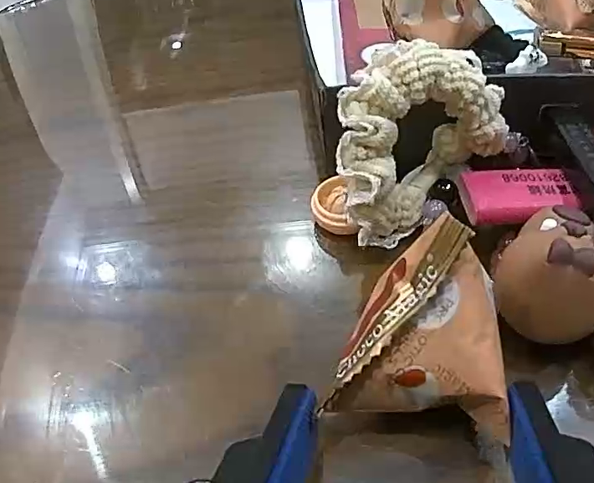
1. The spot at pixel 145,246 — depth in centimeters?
approximately 18.7 centimeters
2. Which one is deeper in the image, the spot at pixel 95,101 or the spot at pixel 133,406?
the spot at pixel 95,101
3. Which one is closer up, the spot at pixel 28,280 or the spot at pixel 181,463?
the spot at pixel 181,463
